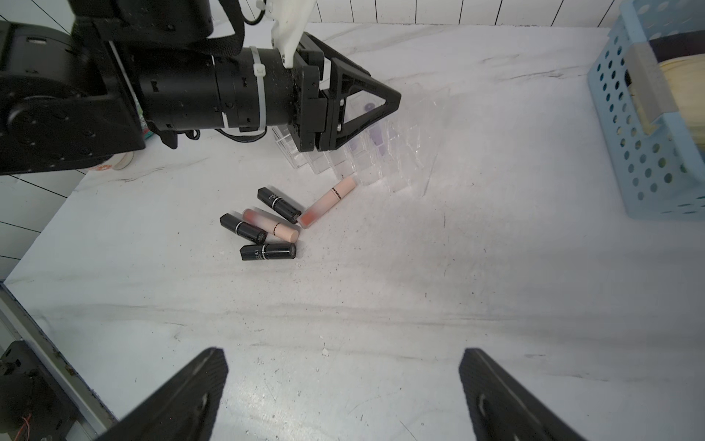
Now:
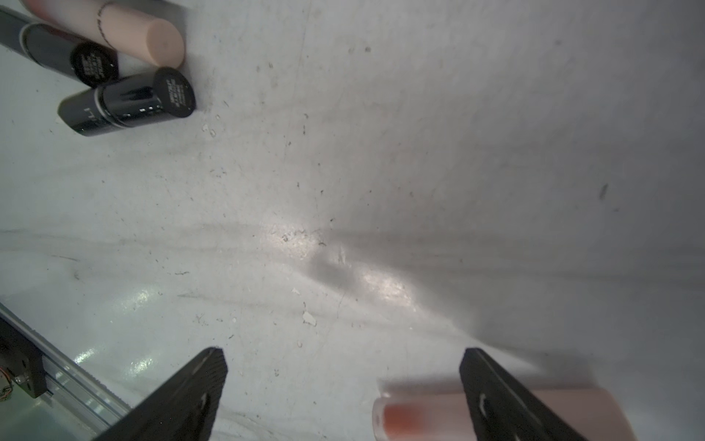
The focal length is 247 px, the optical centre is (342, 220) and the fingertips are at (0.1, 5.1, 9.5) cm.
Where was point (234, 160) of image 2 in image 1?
[306, 276]
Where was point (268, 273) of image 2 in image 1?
[309, 328]
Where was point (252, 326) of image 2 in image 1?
[292, 360]
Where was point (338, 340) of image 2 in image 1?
[338, 363]
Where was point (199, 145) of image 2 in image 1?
[292, 269]
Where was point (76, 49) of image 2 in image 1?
[259, 232]
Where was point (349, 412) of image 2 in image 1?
[339, 417]
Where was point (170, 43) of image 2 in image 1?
[296, 236]
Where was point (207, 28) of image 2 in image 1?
[307, 234]
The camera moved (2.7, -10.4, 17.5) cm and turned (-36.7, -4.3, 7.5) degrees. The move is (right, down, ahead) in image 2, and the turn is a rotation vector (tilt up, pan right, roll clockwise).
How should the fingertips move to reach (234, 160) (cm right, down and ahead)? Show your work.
Same point in image 1: (306, 276)
Lens distortion: small
Corrected for the turn = (306, 276) rotated by (36.7, 4.3, -7.5) degrees = (321, 114)
Shift in x = 321 - 234 = 87 px
Pixels from centre = 321 - 342 = -21 px
Depth = (focal length * move right - pixels from centre * move ahead) / shift = (247 * 2.7 - (-21) * 17.5) / 87 = (666.9 - (-367.5)) / 87 = 1034.4 / 87 = 11.9 cm
Right of the camera ~ -5.2 cm
Down from the camera ~ -2.7 cm
From the fingertips = (right, down, depth) - fingertips = (-5.2, -2.7, 11.9) - (0.1, 5.1, 9.5) = (-5.3, -7.8, 2.4) cm
Is that point where the fingertips would close? no
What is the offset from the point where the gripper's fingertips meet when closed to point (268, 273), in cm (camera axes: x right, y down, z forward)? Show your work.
Same point in image 1: (309, 328)
Lens distortion: small, but non-square pixels can throw off triangulation
Depth by eye ~ 13.3 cm
Right of the camera ~ -4.0 cm
Down from the camera ~ 2.6 cm
From the fingertips = (right, down, depth) - fingertips = (-4.0, 2.6, 13.3) - (0.1, 5.1, 9.5) = (-4.1, -2.5, 3.8) cm
Is that point where the fingertips would close? no
